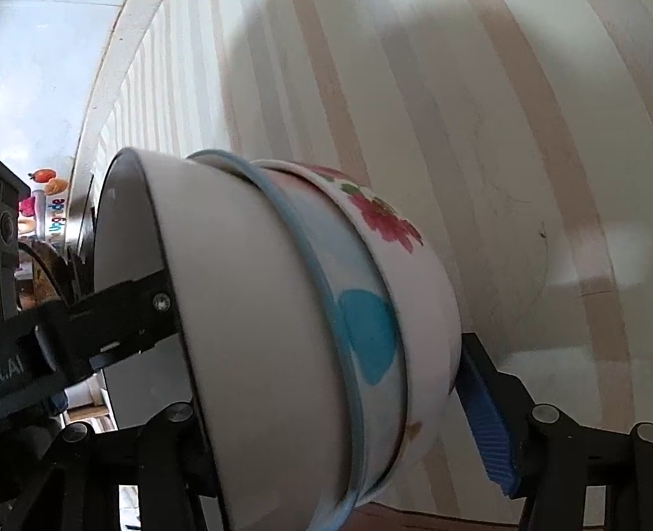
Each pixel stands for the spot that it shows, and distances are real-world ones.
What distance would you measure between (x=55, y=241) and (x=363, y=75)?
113.9 cm

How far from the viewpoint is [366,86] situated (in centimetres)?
14.3

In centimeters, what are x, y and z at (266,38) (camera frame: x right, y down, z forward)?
(-3.7, -12.9, 18.6)

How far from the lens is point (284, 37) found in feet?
0.574

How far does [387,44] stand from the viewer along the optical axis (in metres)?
0.132

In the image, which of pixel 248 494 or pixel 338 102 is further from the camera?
pixel 338 102

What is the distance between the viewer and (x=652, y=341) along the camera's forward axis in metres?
0.080

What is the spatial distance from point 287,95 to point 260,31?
2.20 inches

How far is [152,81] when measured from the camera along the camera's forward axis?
1.080 feet

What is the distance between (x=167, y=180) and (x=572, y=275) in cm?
11.2

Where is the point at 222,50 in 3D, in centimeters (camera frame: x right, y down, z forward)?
(-7.5, -14.5, 22.2)

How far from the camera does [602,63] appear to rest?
77 mm

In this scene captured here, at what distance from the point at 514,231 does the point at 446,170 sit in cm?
3.3

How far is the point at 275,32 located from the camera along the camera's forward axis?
0.590ft

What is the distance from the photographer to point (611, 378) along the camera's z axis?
0.297 ft

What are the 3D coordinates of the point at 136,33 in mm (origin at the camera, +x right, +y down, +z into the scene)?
(-234, -266, 341)

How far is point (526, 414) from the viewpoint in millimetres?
74

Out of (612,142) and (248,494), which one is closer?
(248,494)

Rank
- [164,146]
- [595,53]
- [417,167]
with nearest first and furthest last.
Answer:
[595,53] < [417,167] < [164,146]

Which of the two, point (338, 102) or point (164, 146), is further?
point (164, 146)

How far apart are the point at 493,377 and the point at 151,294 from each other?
3.81 inches

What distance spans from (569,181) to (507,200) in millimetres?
22

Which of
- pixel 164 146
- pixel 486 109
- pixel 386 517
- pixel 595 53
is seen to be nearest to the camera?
pixel 595 53
